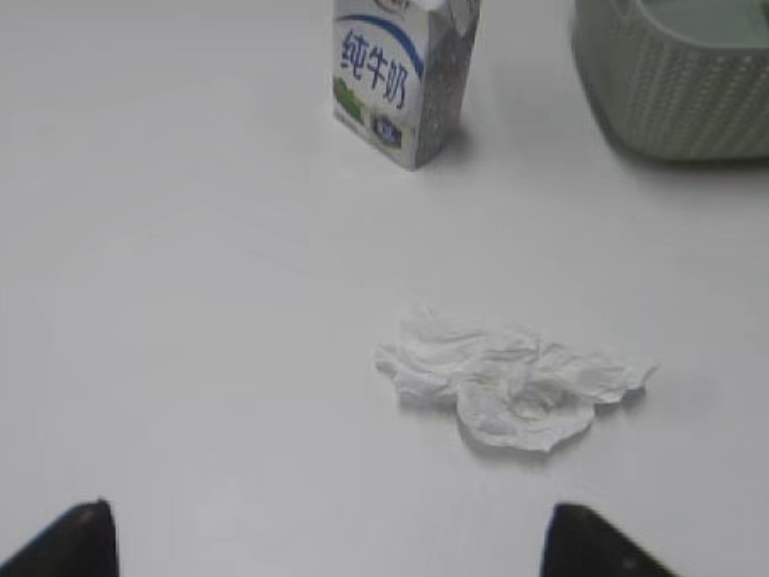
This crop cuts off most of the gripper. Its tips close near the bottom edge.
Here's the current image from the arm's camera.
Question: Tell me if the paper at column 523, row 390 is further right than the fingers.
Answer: yes

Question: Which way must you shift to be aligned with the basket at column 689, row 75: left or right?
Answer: right

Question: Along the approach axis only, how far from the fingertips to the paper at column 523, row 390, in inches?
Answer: 9.7

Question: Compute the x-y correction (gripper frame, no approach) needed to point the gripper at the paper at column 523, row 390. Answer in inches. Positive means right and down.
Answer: 3.6, 3.1

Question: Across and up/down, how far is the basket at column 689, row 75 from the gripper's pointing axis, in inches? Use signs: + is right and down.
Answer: 6.6, -2.1

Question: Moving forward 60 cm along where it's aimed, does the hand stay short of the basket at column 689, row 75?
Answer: no

